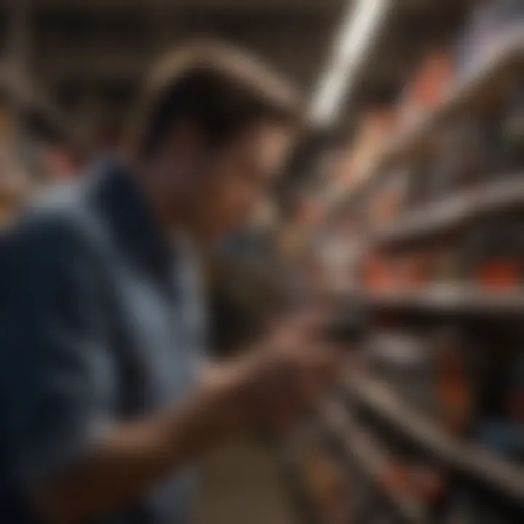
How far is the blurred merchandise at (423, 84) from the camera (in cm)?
437.1
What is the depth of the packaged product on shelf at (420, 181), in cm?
456.6
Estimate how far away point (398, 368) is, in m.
4.562
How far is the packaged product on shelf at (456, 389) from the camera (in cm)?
378.7
